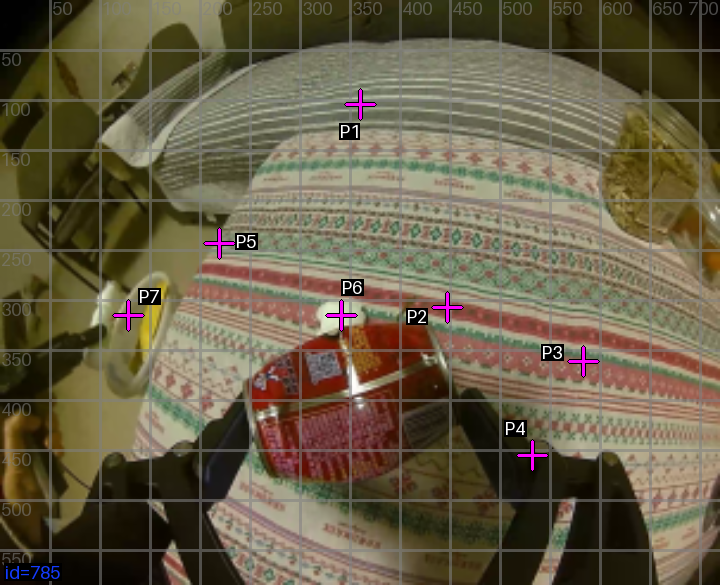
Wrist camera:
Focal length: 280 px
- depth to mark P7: 33.3 cm
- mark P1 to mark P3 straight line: 39.7 cm
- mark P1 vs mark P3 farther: mark P1
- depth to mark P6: 18.3 cm
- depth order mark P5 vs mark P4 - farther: mark P5
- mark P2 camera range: 19.6 cm
